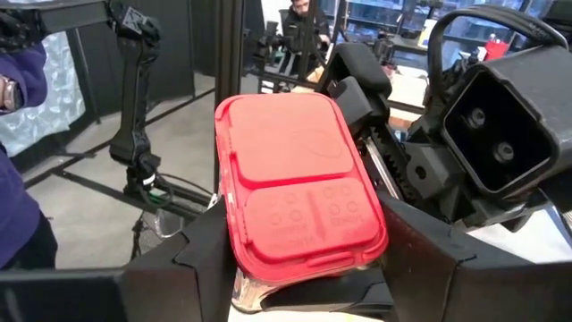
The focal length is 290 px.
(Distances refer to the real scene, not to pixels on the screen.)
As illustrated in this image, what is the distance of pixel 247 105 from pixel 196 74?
3.54 m

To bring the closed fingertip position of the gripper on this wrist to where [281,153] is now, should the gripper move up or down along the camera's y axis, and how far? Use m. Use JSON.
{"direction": "up", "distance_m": 0.021}

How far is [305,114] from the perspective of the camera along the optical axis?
99mm

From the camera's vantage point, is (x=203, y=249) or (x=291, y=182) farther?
(x=291, y=182)

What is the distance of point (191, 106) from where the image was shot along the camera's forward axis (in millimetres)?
3448

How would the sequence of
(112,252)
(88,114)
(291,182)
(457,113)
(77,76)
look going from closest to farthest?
(291,182)
(457,113)
(112,252)
(77,76)
(88,114)

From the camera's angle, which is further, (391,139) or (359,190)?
(391,139)

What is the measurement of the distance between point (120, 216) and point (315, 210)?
2.05 metres

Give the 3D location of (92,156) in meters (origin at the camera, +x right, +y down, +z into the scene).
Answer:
(-1.539, -0.028, 2.312)

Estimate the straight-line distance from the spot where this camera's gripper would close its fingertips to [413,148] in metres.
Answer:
0.08

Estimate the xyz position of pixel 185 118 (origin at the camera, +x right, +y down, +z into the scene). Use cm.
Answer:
(-107.3, -45.6, 314.8)

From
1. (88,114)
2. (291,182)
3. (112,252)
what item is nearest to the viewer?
(291,182)

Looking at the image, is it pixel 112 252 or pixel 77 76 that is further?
pixel 77 76

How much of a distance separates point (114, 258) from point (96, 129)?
1.43 m

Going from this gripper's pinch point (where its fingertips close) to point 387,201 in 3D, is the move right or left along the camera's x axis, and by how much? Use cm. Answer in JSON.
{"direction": "right", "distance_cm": 2.5}

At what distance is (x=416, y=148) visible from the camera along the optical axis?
0.512 ft

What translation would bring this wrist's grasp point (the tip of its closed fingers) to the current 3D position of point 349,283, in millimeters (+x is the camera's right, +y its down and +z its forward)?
(15, 29, 2)

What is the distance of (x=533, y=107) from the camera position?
0.383ft

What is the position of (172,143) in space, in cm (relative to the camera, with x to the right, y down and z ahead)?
(-101.7, -15.5, 264.8)

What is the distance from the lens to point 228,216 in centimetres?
8.3

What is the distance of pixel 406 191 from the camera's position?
0.523ft

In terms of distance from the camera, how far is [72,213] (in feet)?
5.86

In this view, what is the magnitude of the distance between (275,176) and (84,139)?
2793 mm

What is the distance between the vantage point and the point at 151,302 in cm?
4.3

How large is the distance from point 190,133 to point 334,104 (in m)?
2.91

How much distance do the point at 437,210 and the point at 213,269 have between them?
12.8 centimetres

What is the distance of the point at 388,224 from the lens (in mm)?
92
